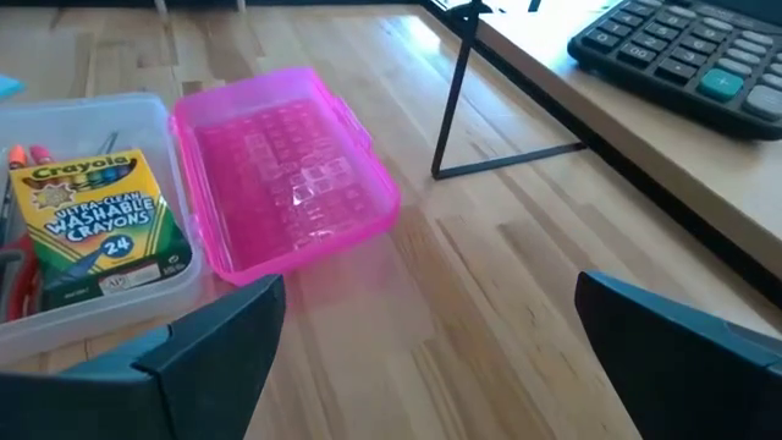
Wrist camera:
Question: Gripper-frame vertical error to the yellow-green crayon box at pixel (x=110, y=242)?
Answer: down: 3.6 centimeters

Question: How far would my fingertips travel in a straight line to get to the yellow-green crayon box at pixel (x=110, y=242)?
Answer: 21.3 centimeters

